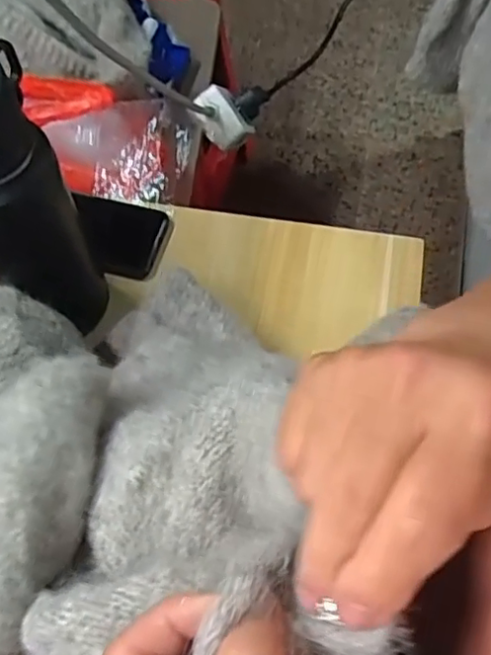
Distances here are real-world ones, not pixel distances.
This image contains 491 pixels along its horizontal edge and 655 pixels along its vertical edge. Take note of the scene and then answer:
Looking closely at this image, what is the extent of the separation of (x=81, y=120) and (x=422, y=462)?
64.6 centimetres

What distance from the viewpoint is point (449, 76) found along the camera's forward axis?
77.1 cm

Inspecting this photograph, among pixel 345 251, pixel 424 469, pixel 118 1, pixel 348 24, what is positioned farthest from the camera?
pixel 348 24

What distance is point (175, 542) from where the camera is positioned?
268 millimetres

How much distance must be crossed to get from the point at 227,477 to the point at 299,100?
1497 millimetres

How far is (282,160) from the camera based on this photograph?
1.550 metres

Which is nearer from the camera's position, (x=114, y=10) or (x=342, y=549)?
(x=342, y=549)

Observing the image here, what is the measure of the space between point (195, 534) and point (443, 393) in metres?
0.151

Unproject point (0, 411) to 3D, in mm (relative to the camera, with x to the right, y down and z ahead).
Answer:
(-129, 45, 316)

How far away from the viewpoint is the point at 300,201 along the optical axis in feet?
4.898

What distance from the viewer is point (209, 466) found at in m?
0.278

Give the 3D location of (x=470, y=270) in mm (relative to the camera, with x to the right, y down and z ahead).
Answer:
(284, -69, 766)

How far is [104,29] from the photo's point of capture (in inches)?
30.86

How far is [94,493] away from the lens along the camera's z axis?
0.305 metres

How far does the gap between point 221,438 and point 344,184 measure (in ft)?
4.320

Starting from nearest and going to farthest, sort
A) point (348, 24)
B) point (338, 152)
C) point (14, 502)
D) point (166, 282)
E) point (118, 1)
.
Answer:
point (14, 502) < point (166, 282) < point (118, 1) < point (338, 152) < point (348, 24)

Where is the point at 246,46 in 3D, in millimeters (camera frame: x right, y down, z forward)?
(4, -741, 1709)

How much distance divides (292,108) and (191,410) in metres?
1.430

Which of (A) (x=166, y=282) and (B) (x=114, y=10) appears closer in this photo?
(A) (x=166, y=282)

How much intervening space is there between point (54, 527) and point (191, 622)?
13.0 cm

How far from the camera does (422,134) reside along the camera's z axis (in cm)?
159.2

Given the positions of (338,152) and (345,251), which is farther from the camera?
(338,152)

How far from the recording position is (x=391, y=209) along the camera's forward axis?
4.888 feet
